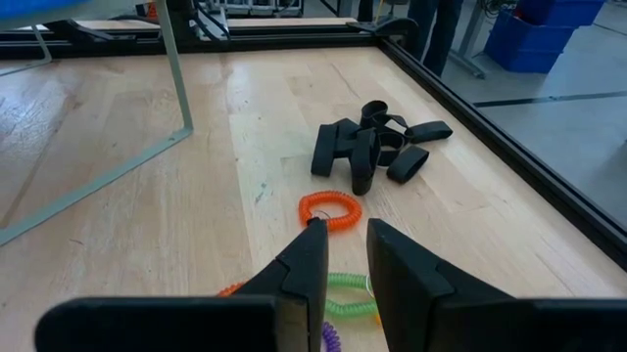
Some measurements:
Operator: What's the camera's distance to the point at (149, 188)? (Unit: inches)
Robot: The point at (149, 188) sits about 11.6 inches away.
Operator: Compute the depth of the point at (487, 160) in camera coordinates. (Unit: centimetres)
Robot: 36.3 centimetres, roughly.
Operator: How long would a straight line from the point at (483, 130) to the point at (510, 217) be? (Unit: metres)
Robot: They're about 0.135 metres apart.
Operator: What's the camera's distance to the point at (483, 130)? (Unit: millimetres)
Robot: Looks like 390 millimetres.
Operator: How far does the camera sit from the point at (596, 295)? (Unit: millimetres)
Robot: It's roughly 241 millimetres from the lens.
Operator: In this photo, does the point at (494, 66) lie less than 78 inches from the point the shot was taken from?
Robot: no
